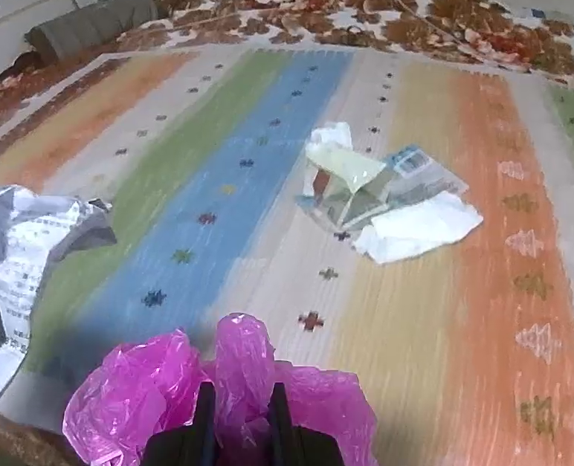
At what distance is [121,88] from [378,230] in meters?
0.657

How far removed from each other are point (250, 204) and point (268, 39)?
0.669 meters

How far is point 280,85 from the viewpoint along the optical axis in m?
0.769

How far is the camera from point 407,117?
0.648 metres

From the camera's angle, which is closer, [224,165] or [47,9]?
[224,165]

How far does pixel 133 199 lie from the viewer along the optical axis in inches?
20.65

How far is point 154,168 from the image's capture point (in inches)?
22.66

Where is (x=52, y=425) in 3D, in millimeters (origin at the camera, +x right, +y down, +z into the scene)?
(-195, 158, 321)

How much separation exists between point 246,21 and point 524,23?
71.3 centimetres

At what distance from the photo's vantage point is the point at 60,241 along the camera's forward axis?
131 mm

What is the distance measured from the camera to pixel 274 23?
107.2 cm

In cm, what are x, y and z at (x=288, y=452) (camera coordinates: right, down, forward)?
(0.1, 4.5, 8.7)

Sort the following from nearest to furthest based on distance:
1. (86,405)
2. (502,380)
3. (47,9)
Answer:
(86,405)
(502,380)
(47,9)

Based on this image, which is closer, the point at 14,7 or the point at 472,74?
the point at 472,74

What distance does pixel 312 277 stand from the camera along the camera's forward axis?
1.308 feet

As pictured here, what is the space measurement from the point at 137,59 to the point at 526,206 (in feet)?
2.978

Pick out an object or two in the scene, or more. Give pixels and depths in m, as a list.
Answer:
- striped blanket (519, 278): 0.392 m
- crumpled pink plastic bag (162, 404): 0.119 m

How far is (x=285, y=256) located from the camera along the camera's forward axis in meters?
0.424
